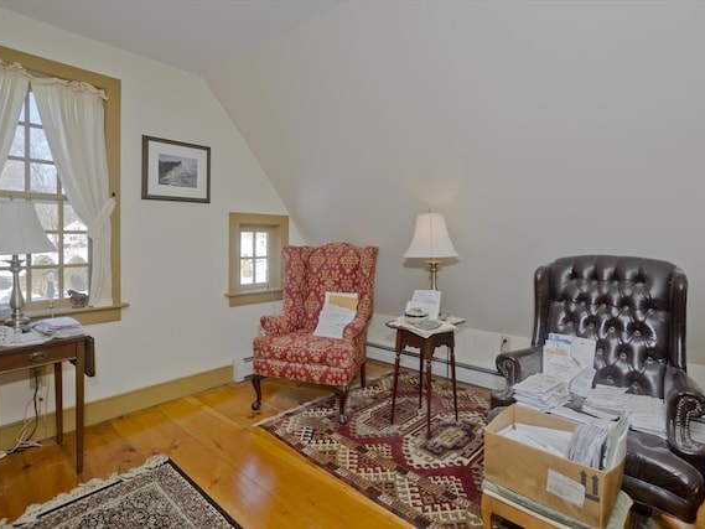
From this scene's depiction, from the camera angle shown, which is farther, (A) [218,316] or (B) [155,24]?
(A) [218,316]

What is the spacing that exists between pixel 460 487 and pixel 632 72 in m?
2.16

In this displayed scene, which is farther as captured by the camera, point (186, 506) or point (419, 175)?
point (419, 175)

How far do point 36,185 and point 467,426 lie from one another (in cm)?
319

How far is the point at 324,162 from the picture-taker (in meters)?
3.29

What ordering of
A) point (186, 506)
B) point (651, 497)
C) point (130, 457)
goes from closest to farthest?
point (651, 497) → point (186, 506) → point (130, 457)

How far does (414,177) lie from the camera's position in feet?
9.52

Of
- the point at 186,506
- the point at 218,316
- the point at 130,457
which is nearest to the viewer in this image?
the point at 186,506

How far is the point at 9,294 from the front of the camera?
2496 millimetres

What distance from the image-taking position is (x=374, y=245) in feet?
11.8

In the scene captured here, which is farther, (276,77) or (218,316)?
(218,316)

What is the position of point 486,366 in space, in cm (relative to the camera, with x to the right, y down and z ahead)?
(116, 88, 345)

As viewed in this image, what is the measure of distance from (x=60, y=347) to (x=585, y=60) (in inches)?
119

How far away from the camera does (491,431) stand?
160 centimetres

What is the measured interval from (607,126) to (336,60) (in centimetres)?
160

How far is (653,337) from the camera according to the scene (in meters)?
2.13

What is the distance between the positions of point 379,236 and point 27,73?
259cm

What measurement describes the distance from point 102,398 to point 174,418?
1.62ft

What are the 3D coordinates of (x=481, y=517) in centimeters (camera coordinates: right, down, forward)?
(59, 115, 182)

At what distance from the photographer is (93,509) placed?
6.26 feet

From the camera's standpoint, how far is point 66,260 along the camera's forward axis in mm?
2714

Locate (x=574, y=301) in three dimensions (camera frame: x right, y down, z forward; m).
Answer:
(1.33, 0.22, 2.38)

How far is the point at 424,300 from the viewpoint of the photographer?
2720 millimetres
